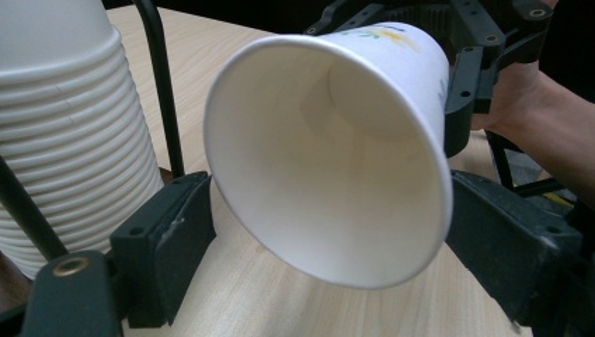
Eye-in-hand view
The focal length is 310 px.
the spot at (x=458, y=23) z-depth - 14.0 cm
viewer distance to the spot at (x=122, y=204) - 13.0 cm
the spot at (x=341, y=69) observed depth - 12.2 cm
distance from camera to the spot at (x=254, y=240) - 18.5 cm
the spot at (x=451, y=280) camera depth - 18.0 cm
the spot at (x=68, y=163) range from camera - 10.4 cm
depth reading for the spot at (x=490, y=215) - 6.5 cm
